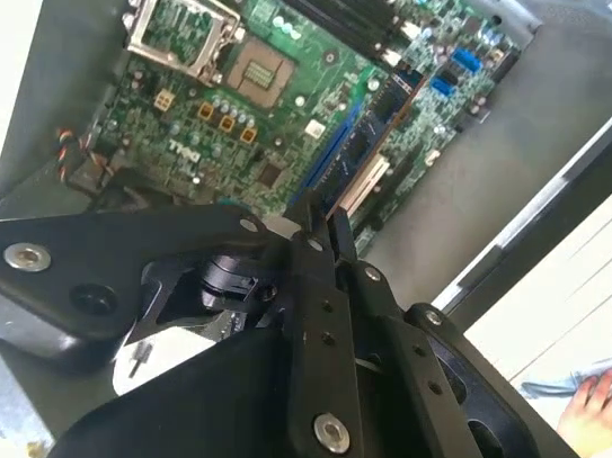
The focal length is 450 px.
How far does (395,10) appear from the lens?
31.1cm

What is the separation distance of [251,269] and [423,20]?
0.28 metres

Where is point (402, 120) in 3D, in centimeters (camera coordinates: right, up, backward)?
(7.7, 8.6, -35.4)

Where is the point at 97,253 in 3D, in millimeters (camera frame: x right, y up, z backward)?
(-37, -4, -79)

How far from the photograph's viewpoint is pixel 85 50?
0.25 meters

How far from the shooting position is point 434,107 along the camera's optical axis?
1.148 feet

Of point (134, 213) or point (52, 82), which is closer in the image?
point (134, 213)

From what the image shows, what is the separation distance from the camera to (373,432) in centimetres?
7.4

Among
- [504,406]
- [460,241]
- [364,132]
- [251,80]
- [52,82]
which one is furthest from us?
[251,80]

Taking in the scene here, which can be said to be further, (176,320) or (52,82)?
(52,82)

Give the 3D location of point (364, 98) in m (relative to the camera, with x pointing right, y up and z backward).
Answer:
(0.045, 0.101, -0.344)

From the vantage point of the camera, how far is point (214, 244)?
0.335ft

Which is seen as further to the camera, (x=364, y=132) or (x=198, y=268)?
(x=364, y=132)

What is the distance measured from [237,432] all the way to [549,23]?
1.170ft

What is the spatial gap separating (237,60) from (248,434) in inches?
11.96

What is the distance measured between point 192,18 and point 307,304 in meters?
0.29

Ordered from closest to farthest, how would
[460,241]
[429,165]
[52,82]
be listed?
1. [52,82]
2. [460,241]
3. [429,165]

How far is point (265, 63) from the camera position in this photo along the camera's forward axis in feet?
1.07

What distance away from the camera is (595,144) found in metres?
0.21

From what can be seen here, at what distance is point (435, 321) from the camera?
11.5cm

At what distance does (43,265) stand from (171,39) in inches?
11.41

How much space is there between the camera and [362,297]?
0.359 feet

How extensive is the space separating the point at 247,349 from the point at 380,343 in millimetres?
29
